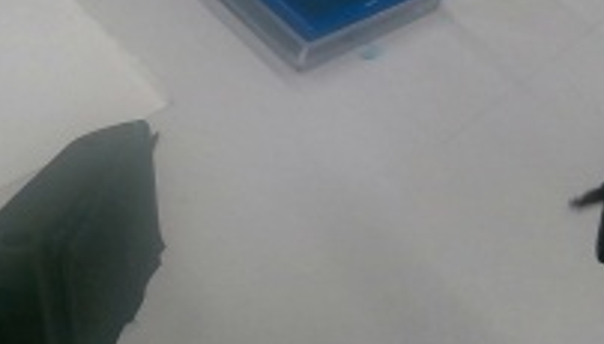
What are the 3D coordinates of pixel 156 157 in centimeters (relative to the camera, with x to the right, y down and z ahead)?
(-4.2, -0.5, 19.4)

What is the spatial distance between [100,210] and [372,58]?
0.614 feet

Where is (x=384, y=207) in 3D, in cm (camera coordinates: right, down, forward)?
(2.6, 1.1, 20.4)

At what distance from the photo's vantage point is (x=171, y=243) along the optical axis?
0.582ft

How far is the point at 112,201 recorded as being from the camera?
0.079m

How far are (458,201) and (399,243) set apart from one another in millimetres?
31

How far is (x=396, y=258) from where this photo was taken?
19.3 cm

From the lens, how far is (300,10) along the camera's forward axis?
0.758 feet

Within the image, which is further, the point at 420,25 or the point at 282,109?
the point at 420,25

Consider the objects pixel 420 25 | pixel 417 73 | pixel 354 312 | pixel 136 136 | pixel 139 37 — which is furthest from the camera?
pixel 420 25

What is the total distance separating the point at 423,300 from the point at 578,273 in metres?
0.059

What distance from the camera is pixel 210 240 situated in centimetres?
18.1

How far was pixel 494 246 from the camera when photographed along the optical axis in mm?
206

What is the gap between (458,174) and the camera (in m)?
0.221

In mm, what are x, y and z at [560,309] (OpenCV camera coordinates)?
(79, 42, 197)

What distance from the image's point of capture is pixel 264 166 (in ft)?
0.663

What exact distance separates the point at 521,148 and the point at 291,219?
0.099 metres

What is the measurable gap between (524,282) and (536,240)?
18 mm

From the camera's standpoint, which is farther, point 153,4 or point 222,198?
point 153,4

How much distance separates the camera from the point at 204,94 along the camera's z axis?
215mm

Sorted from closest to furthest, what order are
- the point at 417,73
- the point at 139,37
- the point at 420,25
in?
the point at 139,37 < the point at 417,73 < the point at 420,25

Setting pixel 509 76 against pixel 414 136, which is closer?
pixel 414 136

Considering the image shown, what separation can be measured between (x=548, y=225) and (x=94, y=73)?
15.8 centimetres
